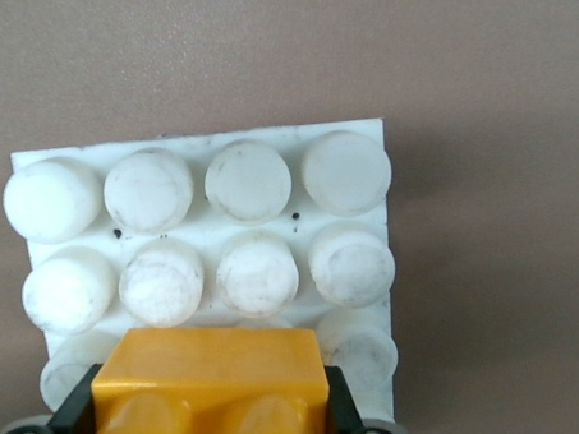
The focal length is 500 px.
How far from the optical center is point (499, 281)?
7.69 inches

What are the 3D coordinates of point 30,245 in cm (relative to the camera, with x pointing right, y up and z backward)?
(-8.9, -1.0, -16.3)

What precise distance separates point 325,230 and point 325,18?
7.2 cm

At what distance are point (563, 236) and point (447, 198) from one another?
4.8 centimetres

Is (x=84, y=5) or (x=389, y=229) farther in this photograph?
(x=389, y=229)

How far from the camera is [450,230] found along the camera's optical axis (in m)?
0.19

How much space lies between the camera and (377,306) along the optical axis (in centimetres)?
17.7

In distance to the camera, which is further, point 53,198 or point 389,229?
point 389,229

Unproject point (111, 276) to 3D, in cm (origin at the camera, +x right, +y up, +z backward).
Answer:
(-6.0, -2.0, -16.3)

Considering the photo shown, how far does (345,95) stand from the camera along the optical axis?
0.17 m

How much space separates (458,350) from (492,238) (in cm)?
4.6

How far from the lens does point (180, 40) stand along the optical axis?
0.16m

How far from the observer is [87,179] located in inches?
6.09

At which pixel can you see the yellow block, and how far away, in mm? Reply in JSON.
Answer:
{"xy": [207, 401], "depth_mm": 133}

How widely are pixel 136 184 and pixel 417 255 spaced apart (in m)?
0.11

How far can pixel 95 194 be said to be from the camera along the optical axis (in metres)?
0.16

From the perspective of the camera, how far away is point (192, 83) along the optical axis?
0.547 feet

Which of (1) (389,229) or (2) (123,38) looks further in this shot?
(1) (389,229)
